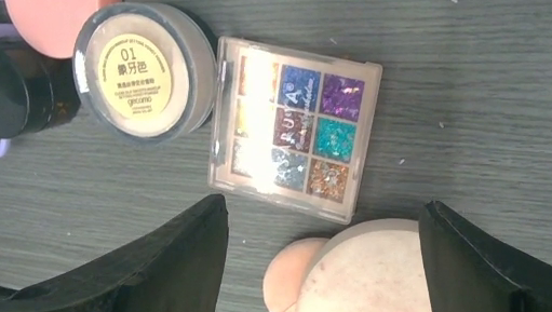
<question>Would you say the surface at 172,246 is behind the surface at 265,76, depth-wise, from the camera's view? (yes/no)</question>
<answer>No</answer>
<question>Along the camera's depth axis, how much farther is the surface at 62,124 than the surface at 88,303?</question>
<answer>19.1 centimeters</answer>
<question>I'd like the distance from the camera to the surface at 320,274.</question>
<answer>20.0 centimeters</answer>
<question>Report the point-to-point distance between the surface at 88,303 and the surface at 172,246.</question>
<answer>3.3 centimeters</answer>
<question>depth of the surface at 457,17 relative to the surface at 456,294, how much more</question>
<answer>7.1 centimeters</answer>
<question>How far is the surface at 456,294 from the surface at 62,124?</question>
<answer>22.7 centimeters</answer>
